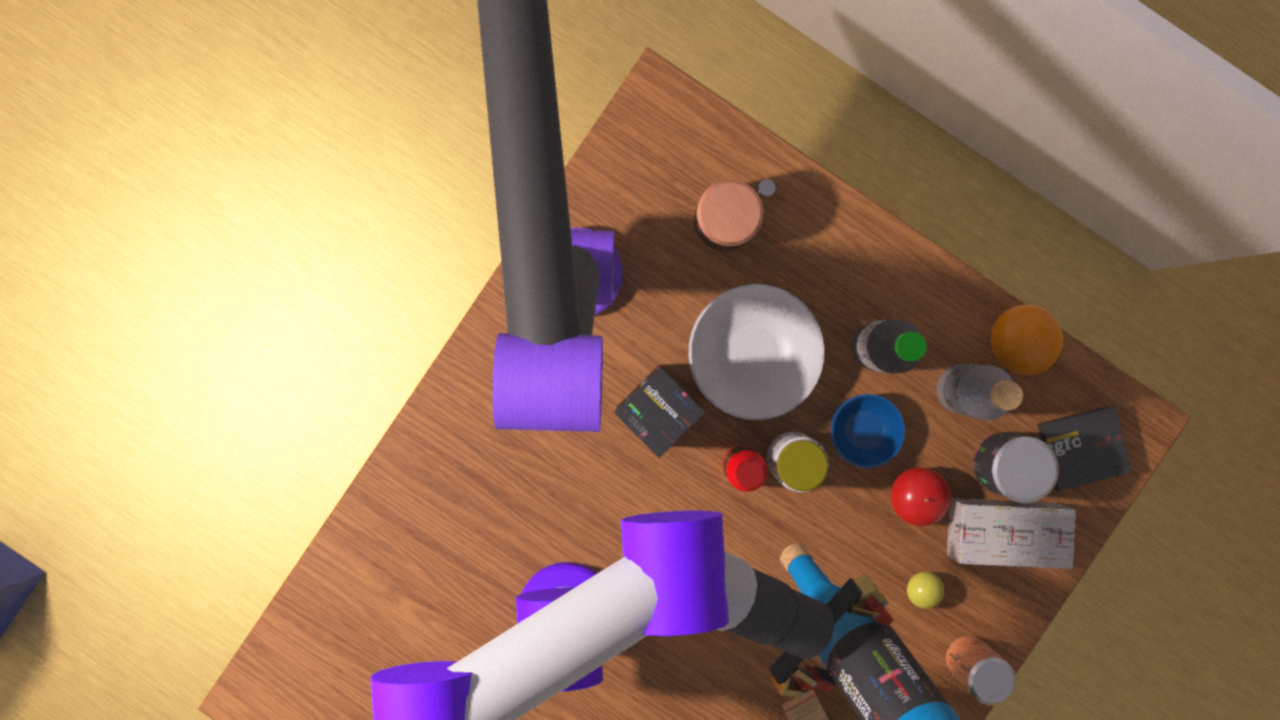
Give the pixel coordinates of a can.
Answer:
[981, 670]

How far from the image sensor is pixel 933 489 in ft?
5.804

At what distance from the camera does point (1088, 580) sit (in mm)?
2436

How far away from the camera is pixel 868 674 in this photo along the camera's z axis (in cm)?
144.1

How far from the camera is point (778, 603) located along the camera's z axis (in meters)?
1.386

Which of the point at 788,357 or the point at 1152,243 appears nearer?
the point at 788,357

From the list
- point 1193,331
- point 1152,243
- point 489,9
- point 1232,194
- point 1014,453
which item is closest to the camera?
point 489,9

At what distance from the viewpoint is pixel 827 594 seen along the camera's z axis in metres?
1.534

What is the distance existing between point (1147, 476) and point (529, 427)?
0.892 meters

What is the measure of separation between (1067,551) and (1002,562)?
7.5 cm

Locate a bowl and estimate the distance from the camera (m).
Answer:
[756, 352], 1.824 m

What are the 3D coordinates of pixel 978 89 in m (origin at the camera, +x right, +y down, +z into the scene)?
(0.464, -0.371, 2.112)

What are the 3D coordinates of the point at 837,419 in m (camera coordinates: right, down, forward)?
(0.232, 0.070, 1.812)

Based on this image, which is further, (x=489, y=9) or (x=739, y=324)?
(x=739, y=324)

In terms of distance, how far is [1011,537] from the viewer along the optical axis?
1.755 m

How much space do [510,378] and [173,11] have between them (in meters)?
1.449

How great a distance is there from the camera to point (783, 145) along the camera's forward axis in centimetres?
182.6

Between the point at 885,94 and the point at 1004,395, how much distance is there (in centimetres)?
94.7

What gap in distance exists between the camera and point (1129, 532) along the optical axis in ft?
7.989
